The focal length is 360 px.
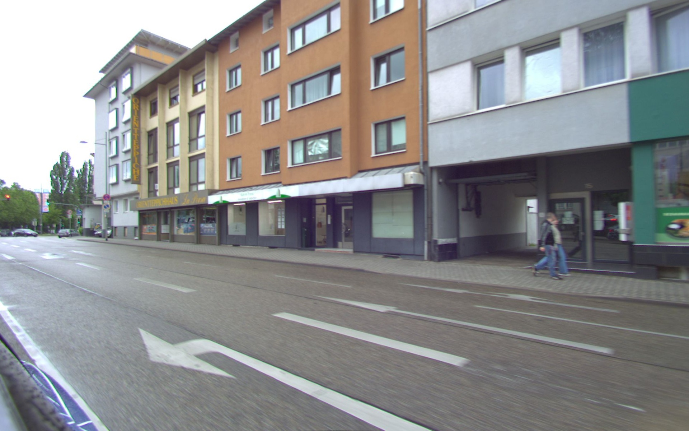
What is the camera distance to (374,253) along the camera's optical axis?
14954 millimetres

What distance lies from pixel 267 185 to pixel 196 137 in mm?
11040

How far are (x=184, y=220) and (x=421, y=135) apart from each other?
2045cm

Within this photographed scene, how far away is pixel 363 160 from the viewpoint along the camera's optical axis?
15.3 metres

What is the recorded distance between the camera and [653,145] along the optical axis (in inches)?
359

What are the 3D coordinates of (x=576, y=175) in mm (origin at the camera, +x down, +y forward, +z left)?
(-1227, 11769, -7816)

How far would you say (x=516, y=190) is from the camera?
20224mm

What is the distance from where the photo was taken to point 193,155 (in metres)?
25.8

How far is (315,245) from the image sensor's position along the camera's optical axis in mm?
18628

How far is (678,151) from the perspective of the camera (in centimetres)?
918

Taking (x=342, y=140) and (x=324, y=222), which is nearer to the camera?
(x=342, y=140)

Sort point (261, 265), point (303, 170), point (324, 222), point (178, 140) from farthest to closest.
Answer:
point (178, 140) > point (324, 222) > point (303, 170) > point (261, 265)

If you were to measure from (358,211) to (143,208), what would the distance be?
72.5ft

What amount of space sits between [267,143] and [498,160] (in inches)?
468

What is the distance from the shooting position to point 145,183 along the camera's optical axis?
31.5 metres

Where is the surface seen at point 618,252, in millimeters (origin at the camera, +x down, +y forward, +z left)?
(1332, 12900, -10082)

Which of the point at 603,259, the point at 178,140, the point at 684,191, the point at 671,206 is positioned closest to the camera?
the point at 671,206

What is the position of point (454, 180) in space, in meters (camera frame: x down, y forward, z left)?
(-1.22, 13.31, -4.29)

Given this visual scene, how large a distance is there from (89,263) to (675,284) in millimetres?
18208

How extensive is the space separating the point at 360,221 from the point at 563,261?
7708 mm

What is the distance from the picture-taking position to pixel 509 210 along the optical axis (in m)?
19.3

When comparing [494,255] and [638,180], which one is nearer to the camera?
[638,180]

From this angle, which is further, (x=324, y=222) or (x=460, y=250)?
(x=324, y=222)
